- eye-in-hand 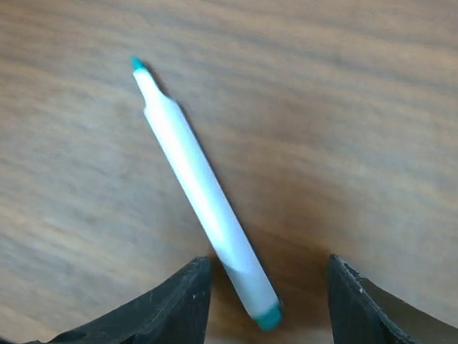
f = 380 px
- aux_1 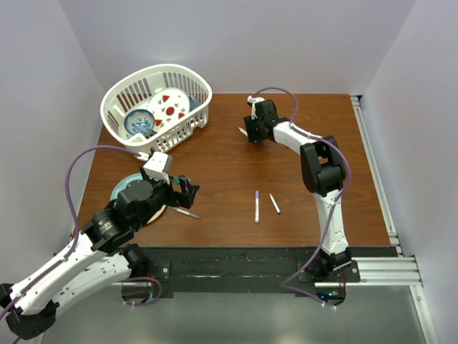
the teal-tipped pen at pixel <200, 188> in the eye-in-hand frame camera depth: 0.14 m
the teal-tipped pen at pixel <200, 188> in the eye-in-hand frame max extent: 0.11 m
